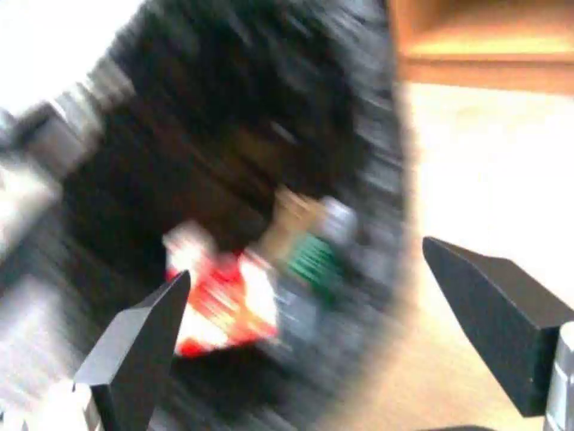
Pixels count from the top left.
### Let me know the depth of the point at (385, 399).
398 mm

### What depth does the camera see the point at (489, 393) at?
334 mm

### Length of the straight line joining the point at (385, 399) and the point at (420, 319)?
104 mm

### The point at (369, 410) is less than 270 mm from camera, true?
nope

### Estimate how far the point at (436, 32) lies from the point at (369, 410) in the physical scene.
688 mm

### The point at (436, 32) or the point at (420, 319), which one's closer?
the point at (420, 319)

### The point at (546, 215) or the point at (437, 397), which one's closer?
the point at (437, 397)

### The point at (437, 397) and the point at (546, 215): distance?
259 mm

